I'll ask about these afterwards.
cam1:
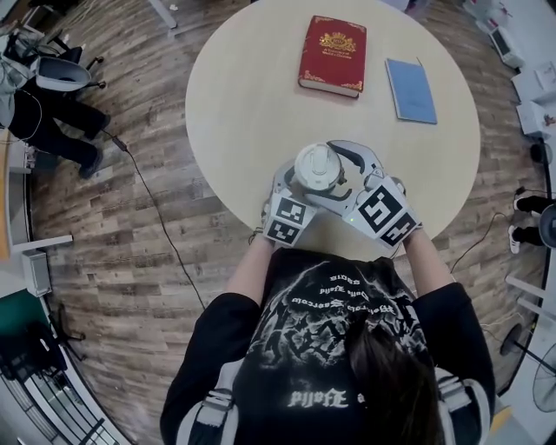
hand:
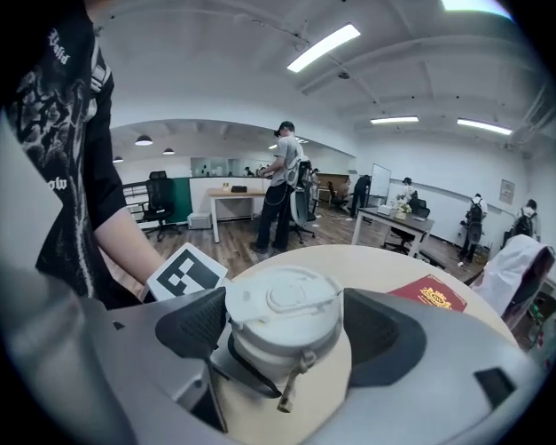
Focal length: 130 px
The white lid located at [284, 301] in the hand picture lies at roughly 0.08 m from the camera.
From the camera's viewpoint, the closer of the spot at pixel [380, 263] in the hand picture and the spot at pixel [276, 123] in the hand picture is the spot at pixel [380, 263] in the hand picture.
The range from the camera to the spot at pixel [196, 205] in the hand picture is 2.57 m.
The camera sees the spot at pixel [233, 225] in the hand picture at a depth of 2.78 m.
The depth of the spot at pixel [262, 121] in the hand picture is 2.65 m.
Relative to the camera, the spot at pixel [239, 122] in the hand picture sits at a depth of 2.47 m.
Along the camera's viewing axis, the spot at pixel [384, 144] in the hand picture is 3.45 m out.
